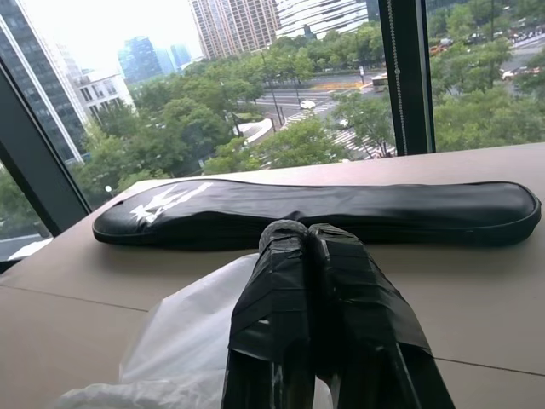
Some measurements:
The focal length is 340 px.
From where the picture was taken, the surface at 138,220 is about 52.0 cm away.
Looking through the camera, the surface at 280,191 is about 48.5 cm away.
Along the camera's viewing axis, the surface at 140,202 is 59.1 cm out.
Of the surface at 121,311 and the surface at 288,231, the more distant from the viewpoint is the surface at 121,311.
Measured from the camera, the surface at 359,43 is 83.2 cm away.
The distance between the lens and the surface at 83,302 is 44.5 cm.
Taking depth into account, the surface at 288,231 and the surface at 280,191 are 39.8 cm apart.
